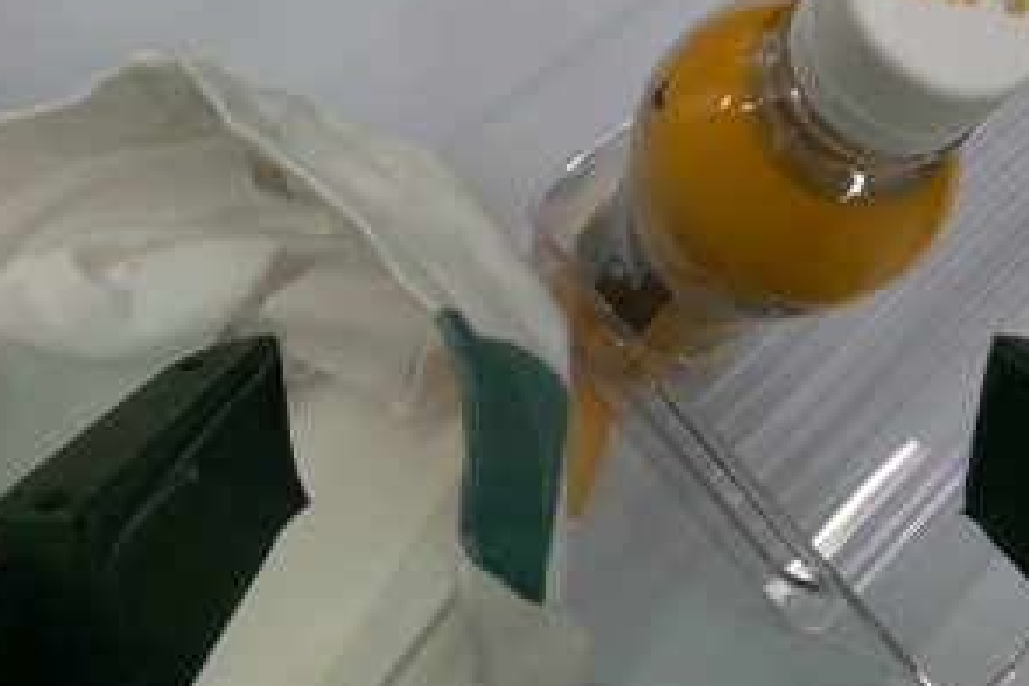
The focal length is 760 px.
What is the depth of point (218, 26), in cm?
26.0
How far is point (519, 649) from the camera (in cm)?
12.0
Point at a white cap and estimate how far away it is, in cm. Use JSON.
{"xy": [925, 12], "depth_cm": 9.3}
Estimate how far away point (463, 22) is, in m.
0.272
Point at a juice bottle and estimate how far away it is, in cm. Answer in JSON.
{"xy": [817, 96], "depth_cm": 10.5}
